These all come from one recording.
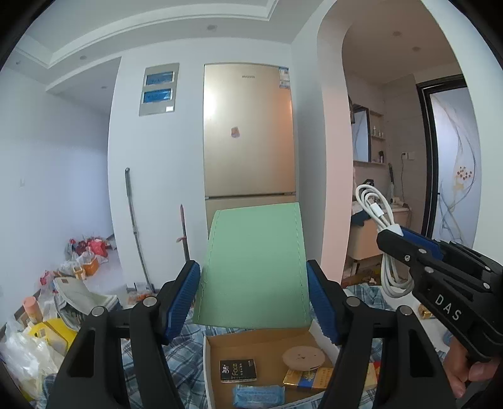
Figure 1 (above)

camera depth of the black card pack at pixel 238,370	25.6cm
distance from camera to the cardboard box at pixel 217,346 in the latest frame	33.0cm
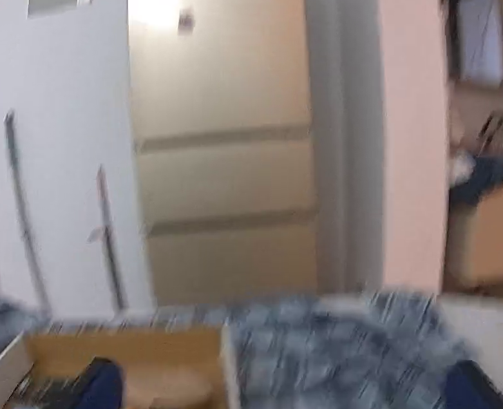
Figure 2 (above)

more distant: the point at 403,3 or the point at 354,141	the point at 354,141
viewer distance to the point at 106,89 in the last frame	156.3cm
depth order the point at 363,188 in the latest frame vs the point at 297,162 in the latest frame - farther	the point at 363,188 in the latest frame
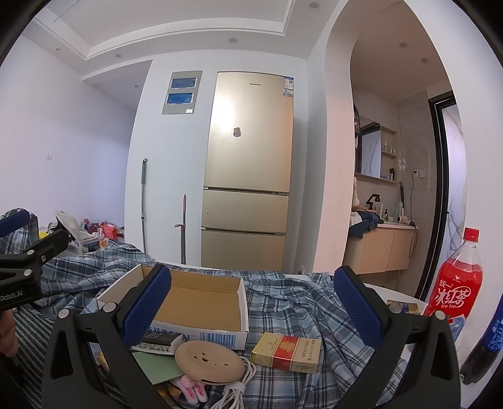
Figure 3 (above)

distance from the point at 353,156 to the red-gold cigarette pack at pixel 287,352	137.1cm
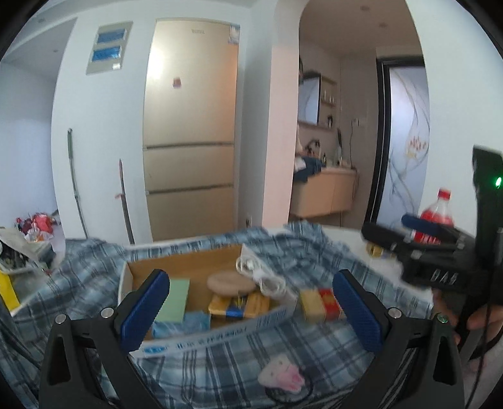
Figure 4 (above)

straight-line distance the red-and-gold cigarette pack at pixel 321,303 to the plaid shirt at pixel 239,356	14.3cm
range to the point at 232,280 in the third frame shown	40.1cm
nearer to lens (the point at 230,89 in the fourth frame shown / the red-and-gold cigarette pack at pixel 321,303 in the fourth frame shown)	the red-and-gold cigarette pack at pixel 321,303 in the fourth frame shown
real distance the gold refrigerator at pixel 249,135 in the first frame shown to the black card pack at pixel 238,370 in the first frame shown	103.3cm
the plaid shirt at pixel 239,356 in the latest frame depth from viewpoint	19.2cm
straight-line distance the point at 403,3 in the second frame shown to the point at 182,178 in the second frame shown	93.1cm
